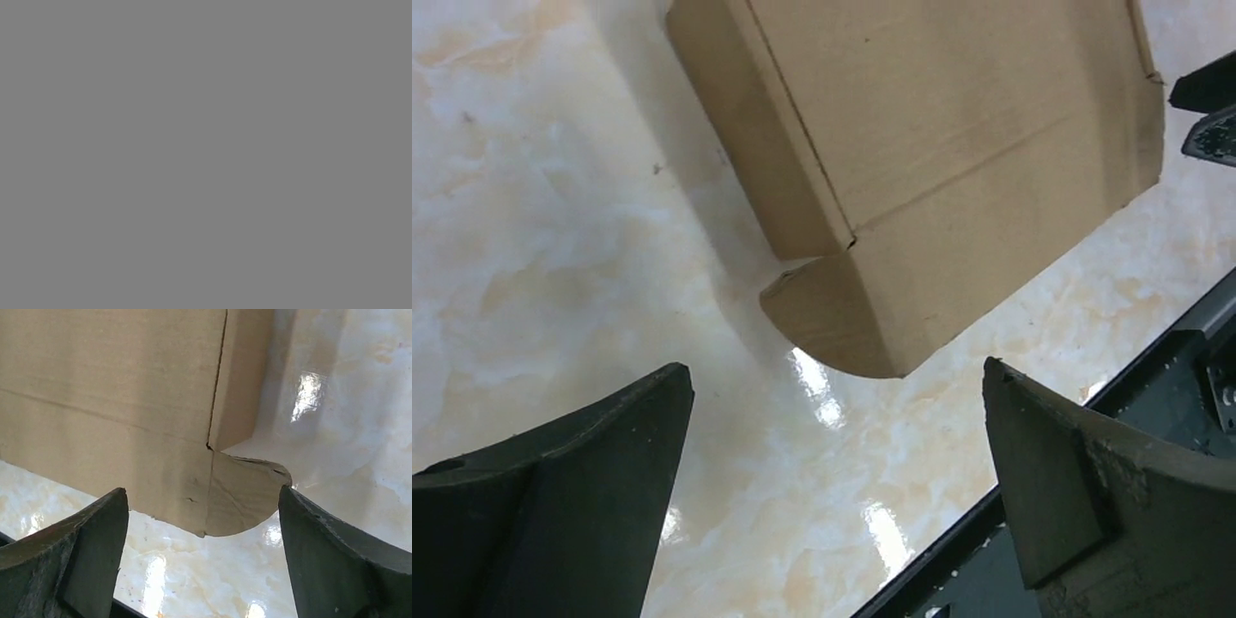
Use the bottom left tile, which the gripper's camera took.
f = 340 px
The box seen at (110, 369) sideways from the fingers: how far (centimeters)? left 4.8
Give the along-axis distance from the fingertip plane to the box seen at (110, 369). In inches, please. 2.3
